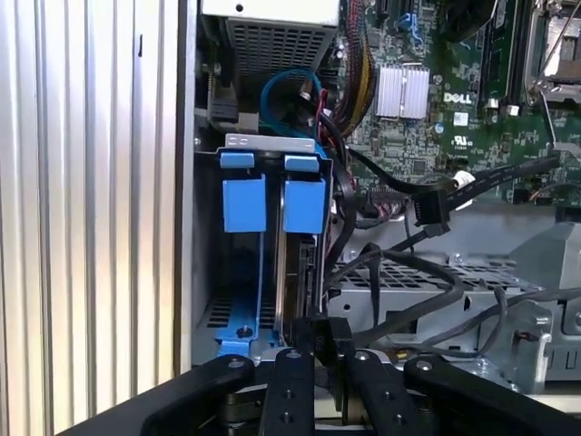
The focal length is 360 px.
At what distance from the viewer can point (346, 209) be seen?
0.709 feet

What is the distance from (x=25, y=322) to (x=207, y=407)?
0.322 metres

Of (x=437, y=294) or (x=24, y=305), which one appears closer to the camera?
(x=437, y=294)

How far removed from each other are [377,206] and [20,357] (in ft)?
1.169

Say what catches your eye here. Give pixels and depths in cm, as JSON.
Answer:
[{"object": "disk", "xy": [299, 272], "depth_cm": 19.1}]

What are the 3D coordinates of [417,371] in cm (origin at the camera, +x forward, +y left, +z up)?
(10.0, -3.5, -4.2)

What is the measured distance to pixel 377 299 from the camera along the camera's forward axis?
0.813ft

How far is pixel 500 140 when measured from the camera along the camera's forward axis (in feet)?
1.073

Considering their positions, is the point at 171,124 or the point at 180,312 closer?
the point at 180,312

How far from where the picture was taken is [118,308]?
33.4cm

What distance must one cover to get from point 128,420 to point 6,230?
1.060ft

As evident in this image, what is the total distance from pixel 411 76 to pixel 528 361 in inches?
9.04

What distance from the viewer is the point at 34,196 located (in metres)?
0.315

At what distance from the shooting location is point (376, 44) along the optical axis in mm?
305

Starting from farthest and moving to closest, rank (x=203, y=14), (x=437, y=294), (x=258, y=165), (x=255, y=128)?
(x=437, y=294) > (x=255, y=128) > (x=258, y=165) > (x=203, y=14)

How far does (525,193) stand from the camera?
1.067 feet

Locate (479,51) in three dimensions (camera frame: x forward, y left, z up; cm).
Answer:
(31.4, -16.7, 15.1)

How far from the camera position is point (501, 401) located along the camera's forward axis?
0.086m
